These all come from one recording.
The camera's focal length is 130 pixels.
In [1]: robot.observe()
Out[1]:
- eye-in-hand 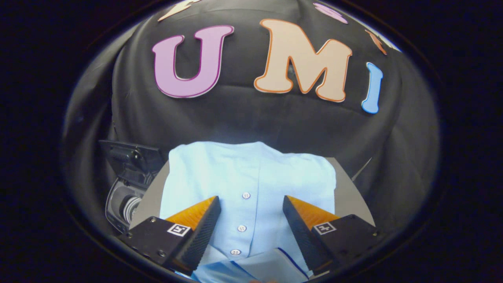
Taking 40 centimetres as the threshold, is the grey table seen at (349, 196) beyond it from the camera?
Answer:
no
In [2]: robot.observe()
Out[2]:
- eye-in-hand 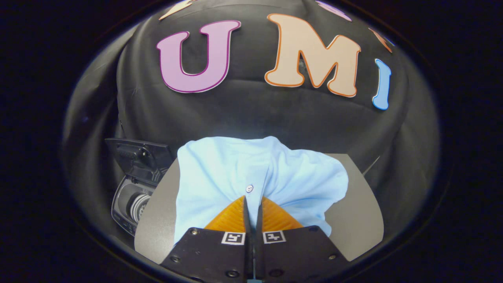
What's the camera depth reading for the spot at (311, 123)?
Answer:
39.3 centimetres
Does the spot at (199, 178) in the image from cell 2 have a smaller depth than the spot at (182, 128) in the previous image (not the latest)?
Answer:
yes
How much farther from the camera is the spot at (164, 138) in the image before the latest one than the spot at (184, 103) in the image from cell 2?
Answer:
7.0 centimetres
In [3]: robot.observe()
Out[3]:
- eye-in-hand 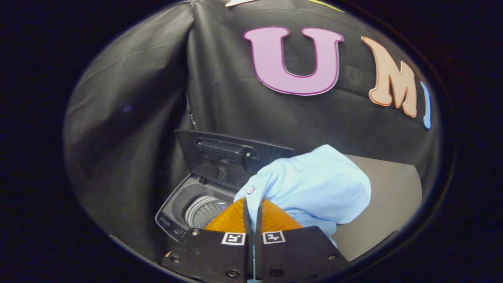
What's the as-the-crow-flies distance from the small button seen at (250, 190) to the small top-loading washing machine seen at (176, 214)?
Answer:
34.4 centimetres
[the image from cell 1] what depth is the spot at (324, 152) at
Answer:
49.5 centimetres
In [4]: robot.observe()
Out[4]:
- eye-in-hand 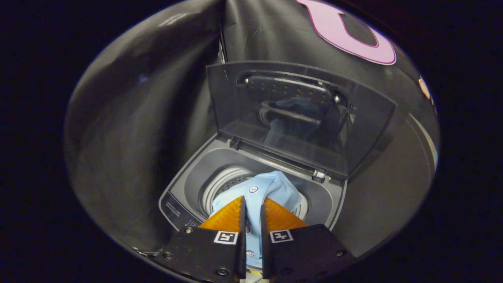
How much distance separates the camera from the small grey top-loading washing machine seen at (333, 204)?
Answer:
18.3 centimetres
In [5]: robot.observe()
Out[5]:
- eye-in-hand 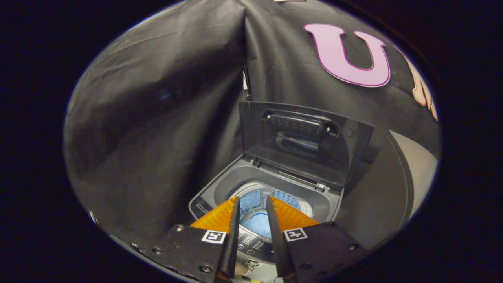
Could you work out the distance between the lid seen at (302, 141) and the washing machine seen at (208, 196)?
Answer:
27.3 centimetres
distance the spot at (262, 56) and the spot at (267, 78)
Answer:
10.7 centimetres
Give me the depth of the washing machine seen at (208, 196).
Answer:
28.3 centimetres
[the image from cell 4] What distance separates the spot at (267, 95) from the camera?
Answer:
18.8 centimetres
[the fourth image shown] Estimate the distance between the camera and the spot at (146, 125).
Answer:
24.3 centimetres
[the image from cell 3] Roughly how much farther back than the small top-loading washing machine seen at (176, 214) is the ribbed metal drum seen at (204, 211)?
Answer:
12.1 centimetres
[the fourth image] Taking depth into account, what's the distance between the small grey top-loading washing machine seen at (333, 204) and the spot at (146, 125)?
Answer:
47.7 centimetres
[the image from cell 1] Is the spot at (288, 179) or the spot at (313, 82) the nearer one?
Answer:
the spot at (288, 179)
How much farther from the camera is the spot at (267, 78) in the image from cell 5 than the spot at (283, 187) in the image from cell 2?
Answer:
26.5 centimetres
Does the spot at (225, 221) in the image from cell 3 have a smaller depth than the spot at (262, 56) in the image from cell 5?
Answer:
yes
